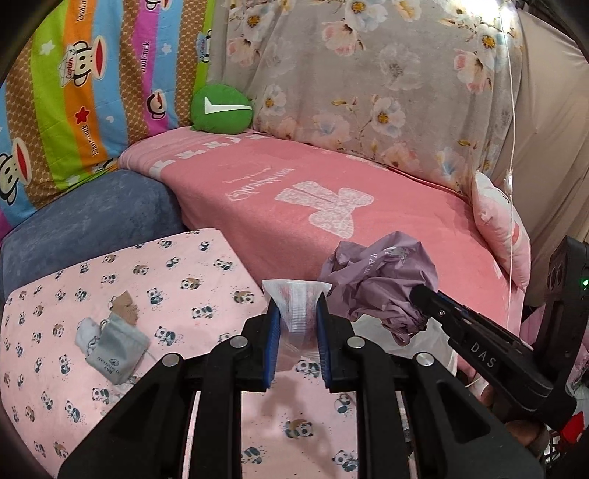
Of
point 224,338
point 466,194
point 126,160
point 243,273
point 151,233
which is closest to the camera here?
point 224,338

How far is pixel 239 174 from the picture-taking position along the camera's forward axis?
2.138 feet

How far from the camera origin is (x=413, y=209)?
2.114ft

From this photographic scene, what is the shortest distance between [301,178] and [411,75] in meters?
0.649

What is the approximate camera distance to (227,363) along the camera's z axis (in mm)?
65

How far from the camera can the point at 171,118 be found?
34.38 inches

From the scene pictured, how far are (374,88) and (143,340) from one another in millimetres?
1070

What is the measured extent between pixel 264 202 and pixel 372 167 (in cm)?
57.8

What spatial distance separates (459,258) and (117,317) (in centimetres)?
72.4

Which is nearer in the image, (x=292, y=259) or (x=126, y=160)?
(x=292, y=259)

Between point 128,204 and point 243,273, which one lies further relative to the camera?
point 128,204

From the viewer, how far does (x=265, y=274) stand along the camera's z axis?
57.4 cm

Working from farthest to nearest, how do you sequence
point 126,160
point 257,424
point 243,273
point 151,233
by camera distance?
point 126,160 → point 151,233 → point 243,273 → point 257,424

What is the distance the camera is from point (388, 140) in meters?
0.866

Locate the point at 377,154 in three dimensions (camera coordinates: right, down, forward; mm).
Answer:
(351, -396, 936)

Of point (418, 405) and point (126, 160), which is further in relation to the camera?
point (126, 160)

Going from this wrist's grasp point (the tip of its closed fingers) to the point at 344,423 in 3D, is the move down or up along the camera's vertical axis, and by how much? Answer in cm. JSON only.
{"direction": "down", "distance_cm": 20.0}

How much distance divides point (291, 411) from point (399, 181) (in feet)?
2.822

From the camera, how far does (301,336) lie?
0.110 m

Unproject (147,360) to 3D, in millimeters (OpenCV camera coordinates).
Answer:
(-215, 168, 234)

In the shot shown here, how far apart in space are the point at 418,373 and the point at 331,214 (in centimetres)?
49.3

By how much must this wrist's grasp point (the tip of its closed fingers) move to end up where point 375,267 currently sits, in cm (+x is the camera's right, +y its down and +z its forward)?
(6.5, -1.3, 5.5)

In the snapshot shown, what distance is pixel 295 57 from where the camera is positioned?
0.796m

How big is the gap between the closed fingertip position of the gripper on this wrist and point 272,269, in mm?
429

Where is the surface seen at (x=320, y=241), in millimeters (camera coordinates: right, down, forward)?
(42, -1, 466)

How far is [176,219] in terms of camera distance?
72.9 cm

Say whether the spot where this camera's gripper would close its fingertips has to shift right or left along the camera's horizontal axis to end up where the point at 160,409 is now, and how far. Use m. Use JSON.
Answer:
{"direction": "left", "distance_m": 0.039}
